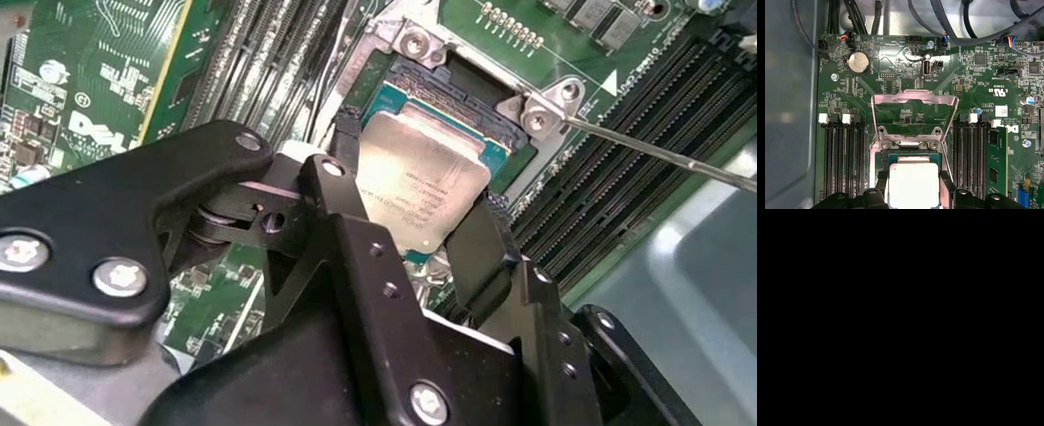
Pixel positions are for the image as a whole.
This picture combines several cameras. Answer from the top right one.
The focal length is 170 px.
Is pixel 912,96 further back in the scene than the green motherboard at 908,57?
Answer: no
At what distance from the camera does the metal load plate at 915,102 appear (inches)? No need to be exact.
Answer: 7 in
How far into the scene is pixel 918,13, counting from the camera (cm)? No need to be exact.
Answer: 19 cm
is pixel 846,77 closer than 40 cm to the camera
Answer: yes
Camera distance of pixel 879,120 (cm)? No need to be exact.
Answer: 17 cm
